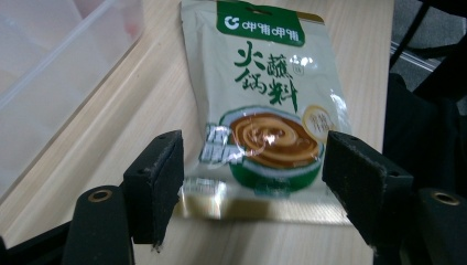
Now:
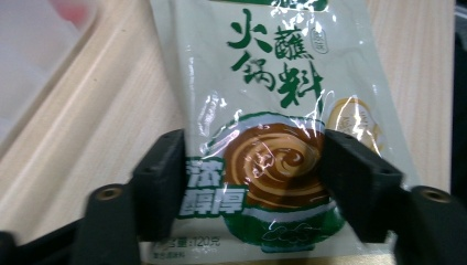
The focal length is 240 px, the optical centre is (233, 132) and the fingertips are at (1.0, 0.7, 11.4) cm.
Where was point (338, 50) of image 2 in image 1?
[311, 74]
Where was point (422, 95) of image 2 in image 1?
[365, 108]
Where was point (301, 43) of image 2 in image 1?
[285, 67]
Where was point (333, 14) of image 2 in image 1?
[308, 50]
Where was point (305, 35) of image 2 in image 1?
[289, 62]
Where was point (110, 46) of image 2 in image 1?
[149, 54]
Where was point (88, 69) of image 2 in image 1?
[133, 68]
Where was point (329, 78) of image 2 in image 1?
[302, 92]
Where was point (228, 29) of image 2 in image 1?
[236, 53]
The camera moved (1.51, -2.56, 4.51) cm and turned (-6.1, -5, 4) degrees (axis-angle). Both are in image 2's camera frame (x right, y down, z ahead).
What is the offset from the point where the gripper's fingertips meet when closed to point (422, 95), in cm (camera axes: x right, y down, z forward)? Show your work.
Same point in image 1: (365, 108)
Lens distortion: small
Corrected for the turn = (365, 108) rotated by (6.1, 5, -4) degrees = (394, 69)
Disparity in x = 394 − 422 = -28 px
Pixels from centre = 394 − 233 = 161 px
Depth = (focal length × move right − pixels from centre × move ahead) ÷ disparity = (240 × 1.51 − 161 × 4.51) ÷ (-28) = (362.4 − 726.11) ÷ (-28) = -363.71 ÷ (-28) = 13.0 cm
Right of the camera ≈ 10.4 cm
Down from the camera ≈ -2.0 cm
Offset = (right, down, depth) − fingertips = (10.4, -2.0, 13.0) − (1.0, 0.7, 11.4) = (9.4, -2.7, 1.6) cm
If I closed now, would that point be between the fingertips? no
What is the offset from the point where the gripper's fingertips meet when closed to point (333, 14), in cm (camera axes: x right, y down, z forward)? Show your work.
Same point in image 1: (308, 50)
Lens distortion: small
Corrected for the turn = (308, 50) rotated by (6.1, 5, -4) degrees = (328, 11)
Disparity in x = 328 − 333 = -5 px, too small to triangulate
Estimated depth ≈ 13.4 cm
Right of the camera = (x − centre x) × depth ÷ focal length = (333 − 233) × 13.4 ÷ 240 = 5.6 cm
Down from the camera = (y − centre y) × depth ÷ focal length = (14 − 132) × 13.4 ÷ 240 = -6.6 cm
Offset = (right, down, depth) − fingertips = (5.6, -6.6, 13.4) − (1.0, 0.7, 11.4) = (4.6, -7.3, 2.0) cm
If I closed now, would that point be between the fingertips? no
